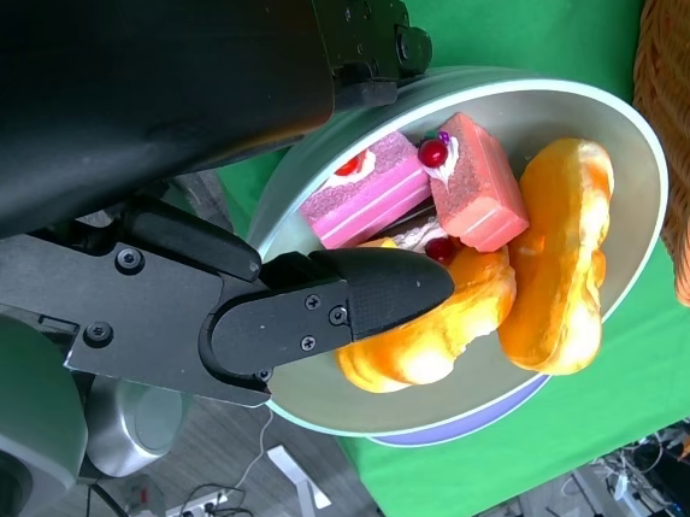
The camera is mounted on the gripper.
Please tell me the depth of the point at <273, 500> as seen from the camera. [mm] Roughly 1891 mm from the viewpoint.
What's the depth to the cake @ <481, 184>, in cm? It's 19.6 cm away.
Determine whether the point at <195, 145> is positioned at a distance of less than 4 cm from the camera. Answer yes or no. no
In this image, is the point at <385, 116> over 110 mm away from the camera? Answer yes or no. yes
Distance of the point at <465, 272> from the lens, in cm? Looks like 22.2 cm.
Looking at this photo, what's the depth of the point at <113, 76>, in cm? Depth: 6.7 cm.
